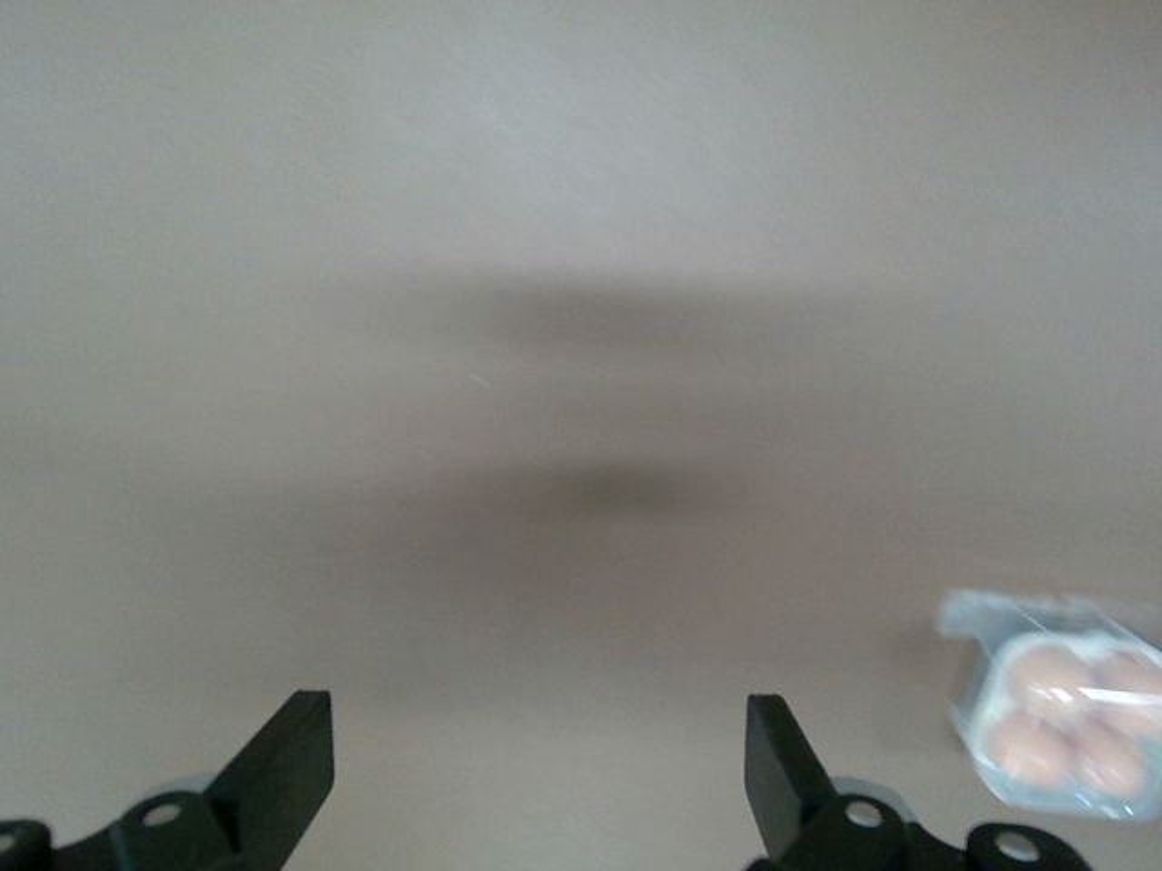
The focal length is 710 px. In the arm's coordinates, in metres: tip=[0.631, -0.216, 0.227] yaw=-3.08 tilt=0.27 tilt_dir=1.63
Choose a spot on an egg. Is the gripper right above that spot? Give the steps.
Egg: pixel (1026, 748)
Spot straight below the gripper: (566, 403)
Offset right in the picture ≈ 0.267 m
Offset up in the picture ≈ -0.201 m
Picture right, in the arm's axes = (cos(yaw), sin(yaw)) = (cos(-3.08), sin(-3.08)) = (-0.998, -0.062)
Picture up, in the arm's axes = (-sin(yaw), cos(yaw)) = (0.062, -0.998)
Move = offset right * picture right + offset up * picture up = 0.267 * (-0.998, -0.062) + (-0.201) * (0.062, -0.998) = (-0.279, 0.184) m
Target = tip + move = (0.631, -0.216) + (-0.279, 0.184) = (0.352, -0.032) m
Distance to move = sqrt((-0.279)^2 + 0.184^2) = 0.334 m
Lined up (within 0.02 m)? 0.334 >= 0.02, so no
